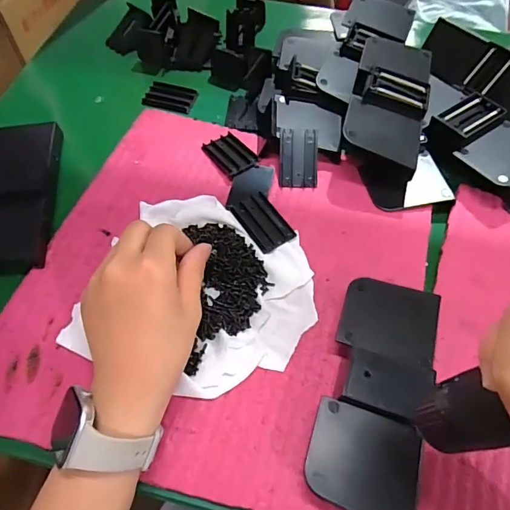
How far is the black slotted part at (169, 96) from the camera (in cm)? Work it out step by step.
Edge pixels: (146, 92), (194, 103)
Real size ≈ 5.6 cm
Size in pixels = √((194 − 146)² + (103 − 92)²) = 49 px
Focal length ≈ 440 px
Distance from the camera = focal length × real size / size in pixels = 440 × 5.6 / 49 = 50.3 cm
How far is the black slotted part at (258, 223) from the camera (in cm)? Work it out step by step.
Edge pixels: (243, 199), (281, 245)
Real size ≈ 5.2 cm
Size in pixels = √((281 − 243)² + (245 − 199)²) = 60 px
Distance from the camera = focal length × real size / size in pixels = 440 × 5.2 / 60 = 38.1 cm
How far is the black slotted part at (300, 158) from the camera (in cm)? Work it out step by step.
Edge pixels: (298, 128), (297, 188)
Real size ≈ 5.6 cm
Size in pixels = √((298 − 297)² + (188 − 128)²) = 60 px
Distance from the camera = focal length × real size / size in pixels = 440 × 5.6 / 60 = 41.1 cm
